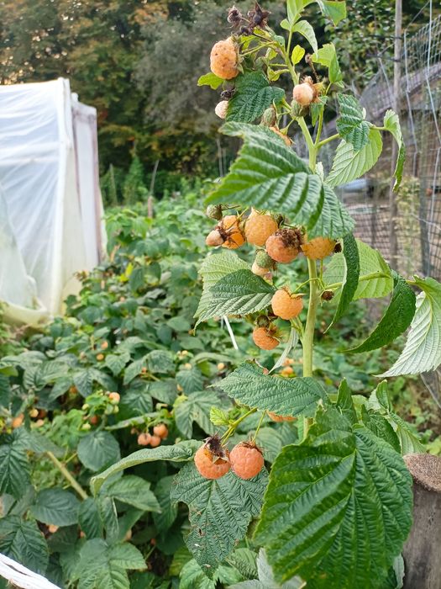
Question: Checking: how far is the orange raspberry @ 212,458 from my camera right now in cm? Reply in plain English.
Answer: I'd estimate 44.6 cm.

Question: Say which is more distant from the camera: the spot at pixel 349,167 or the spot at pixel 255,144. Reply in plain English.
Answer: The spot at pixel 349,167 is the farther one.

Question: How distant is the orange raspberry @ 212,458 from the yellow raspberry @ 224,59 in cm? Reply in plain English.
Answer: Best guess: 21.8 cm.

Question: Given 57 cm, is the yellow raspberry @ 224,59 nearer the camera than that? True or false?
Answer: True.

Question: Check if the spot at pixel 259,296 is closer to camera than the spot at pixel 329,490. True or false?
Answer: False.

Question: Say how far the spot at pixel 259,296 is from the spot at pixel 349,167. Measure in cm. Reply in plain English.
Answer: About 9.5 cm.

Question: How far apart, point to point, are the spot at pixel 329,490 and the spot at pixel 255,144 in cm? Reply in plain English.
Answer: Roughly 16.5 cm in a straight line.

